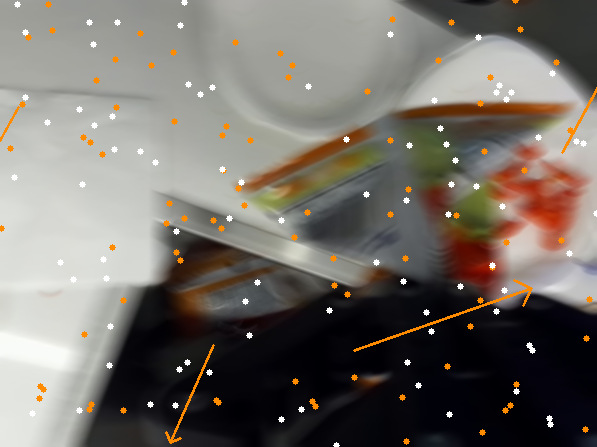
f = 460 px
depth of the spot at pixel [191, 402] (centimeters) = 9
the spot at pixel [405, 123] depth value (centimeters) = 16
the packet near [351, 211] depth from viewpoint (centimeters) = 15
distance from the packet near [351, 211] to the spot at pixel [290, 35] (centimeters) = 22
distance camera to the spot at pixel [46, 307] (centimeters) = 29
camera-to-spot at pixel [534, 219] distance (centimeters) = 37
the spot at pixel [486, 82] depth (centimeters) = 36
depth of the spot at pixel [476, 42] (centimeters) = 32
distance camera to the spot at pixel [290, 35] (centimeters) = 33
